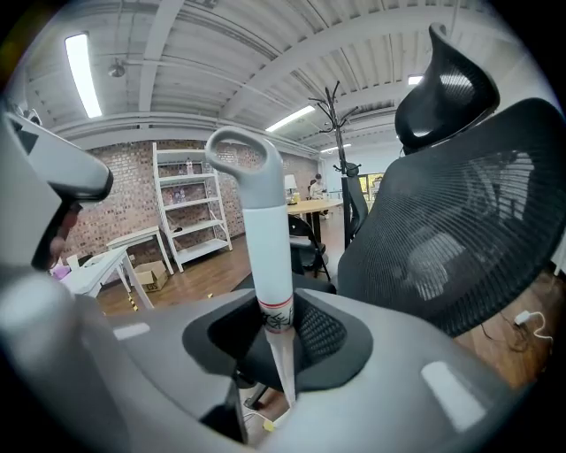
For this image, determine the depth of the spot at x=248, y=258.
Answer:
2.05 metres.
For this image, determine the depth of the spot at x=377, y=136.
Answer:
3.74 metres.
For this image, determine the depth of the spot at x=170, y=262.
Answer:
2.06 metres.
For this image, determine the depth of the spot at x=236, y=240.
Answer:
3.02 metres.
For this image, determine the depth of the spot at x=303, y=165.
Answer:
5.21 metres.
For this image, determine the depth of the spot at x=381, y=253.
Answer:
0.27 metres.
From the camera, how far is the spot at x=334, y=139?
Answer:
4.32 metres.
